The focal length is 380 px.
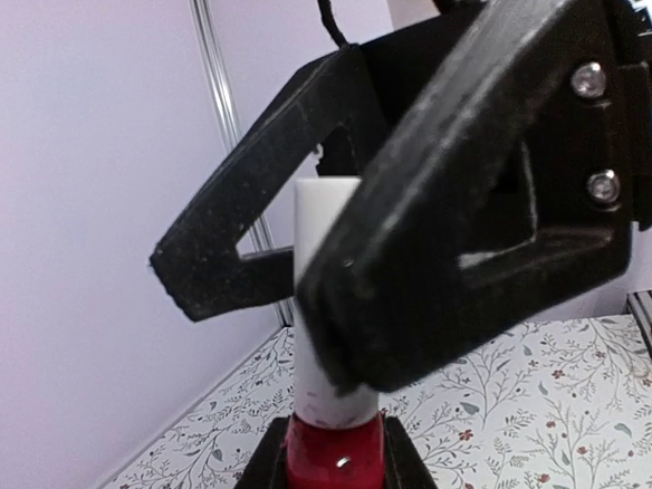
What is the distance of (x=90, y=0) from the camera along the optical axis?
491 millimetres

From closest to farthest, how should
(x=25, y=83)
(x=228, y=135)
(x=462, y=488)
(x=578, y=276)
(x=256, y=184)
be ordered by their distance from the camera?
1. (x=578, y=276)
2. (x=256, y=184)
3. (x=462, y=488)
4. (x=25, y=83)
5. (x=228, y=135)

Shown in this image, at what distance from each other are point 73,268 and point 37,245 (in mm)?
67

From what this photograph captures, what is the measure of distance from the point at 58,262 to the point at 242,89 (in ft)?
1.676

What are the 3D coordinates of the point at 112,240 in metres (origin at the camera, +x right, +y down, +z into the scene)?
(-0.341, -0.006, 0.543)

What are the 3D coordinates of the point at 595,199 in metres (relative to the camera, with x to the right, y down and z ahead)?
(0.054, -0.009, 0.063)

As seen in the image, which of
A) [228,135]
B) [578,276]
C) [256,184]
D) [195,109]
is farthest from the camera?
[228,135]

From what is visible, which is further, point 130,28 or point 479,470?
point 130,28

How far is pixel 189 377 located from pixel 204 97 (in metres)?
0.565

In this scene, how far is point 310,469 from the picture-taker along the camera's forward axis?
0.202ft

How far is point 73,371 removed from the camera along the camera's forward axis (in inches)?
17.83

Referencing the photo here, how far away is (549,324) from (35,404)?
2.620 ft

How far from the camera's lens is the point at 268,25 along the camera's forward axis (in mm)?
679

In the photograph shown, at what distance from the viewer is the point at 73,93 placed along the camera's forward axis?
483mm

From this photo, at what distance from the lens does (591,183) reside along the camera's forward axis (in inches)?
2.44

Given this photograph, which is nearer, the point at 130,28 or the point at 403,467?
the point at 403,467

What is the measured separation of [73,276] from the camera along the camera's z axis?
1.565 ft

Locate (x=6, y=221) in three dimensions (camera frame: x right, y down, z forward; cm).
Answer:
(-43.5, -3.0, 39.1)

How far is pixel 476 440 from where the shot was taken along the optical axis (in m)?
0.383

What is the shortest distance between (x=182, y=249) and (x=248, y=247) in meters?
0.774

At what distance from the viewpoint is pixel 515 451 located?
0.344 metres

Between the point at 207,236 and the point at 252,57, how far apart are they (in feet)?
2.516

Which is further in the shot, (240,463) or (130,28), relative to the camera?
(130,28)
